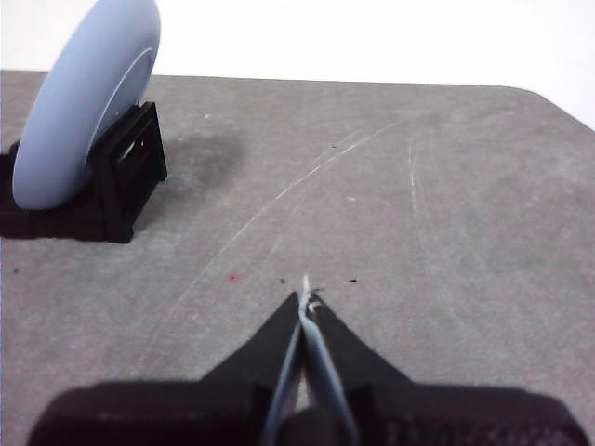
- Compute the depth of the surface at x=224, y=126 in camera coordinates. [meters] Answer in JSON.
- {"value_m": 0.551}
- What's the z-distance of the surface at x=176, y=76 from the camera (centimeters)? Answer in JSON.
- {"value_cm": 72.8}
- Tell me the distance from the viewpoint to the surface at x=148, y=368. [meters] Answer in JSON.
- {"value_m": 0.243}
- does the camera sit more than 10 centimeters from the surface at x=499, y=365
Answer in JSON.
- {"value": true}
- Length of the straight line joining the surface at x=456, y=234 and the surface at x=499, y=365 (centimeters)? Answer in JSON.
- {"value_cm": 13.6}
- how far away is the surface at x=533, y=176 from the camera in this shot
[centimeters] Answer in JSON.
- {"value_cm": 46.3}
